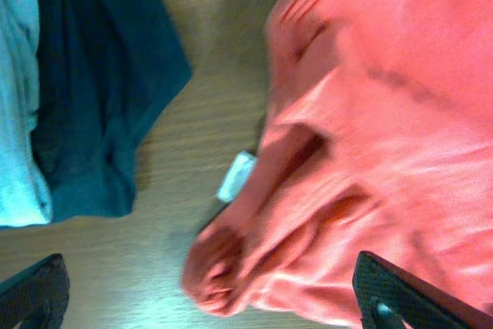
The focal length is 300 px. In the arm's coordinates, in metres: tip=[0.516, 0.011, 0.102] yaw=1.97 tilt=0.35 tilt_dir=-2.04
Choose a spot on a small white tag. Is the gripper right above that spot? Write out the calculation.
Small white tag: pixel (244, 161)
Where the gripper would land: (249, 184)
Offset right in the picture ≈ -0.004 m
Offset up in the picture ≈ 0.015 m
Picture right, in the arm's axes = (cos(yaw), sin(yaw)) = (cos(1.97), sin(1.97)) = (-0.389, 0.921)
Picture up, in the arm's axes = (-sin(yaw), cos(yaw)) = (-0.921, -0.389)
Move = offset right · picture right + offset up · picture up = -0.004 · (-0.389, 0.921) + 0.015 · (-0.921, -0.389) = (-0.012, -0.010) m
New position = tip + move = (0.516, 0.011) + (-0.012, -0.010) = (0.504, 0.001) m
Length of the move = √((-0.012)² + (-0.010)²) = 0.016 m
Lined up (within 0.02 m)? 0.016 < 0.02, so yes
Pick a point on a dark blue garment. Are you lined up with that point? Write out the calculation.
Dark blue garment: pixel (116, 72)
Where the gripper would land: (249, 184)
Offset right in the picture ≈ -0.077 m
Offset up in the picture ≈ 0.068 m
Picture right, in the arm's axes = (cos(yaw), sin(yaw)) = (cos(1.97), sin(1.97)) = (-0.389, 0.921)
Picture up, in the arm's axes = (-sin(yaw), cos(yaw)) = (-0.921, -0.389)
Move = offset right · picture right + offset up · picture up = -0.077 · (-0.389, 0.921) + 0.068 · (-0.921, -0.389) = (-0.033, -0.097) m
New position = tip + move = (0.516, 0.011) + (-0.033, -0.097) = (0.483, -0.086) m
Length of the move = √((-0.033)² + (-0.097)²) = 0.102 m
Lined up (within 0.02 m)? 0.102 ≥ 0.02, so no
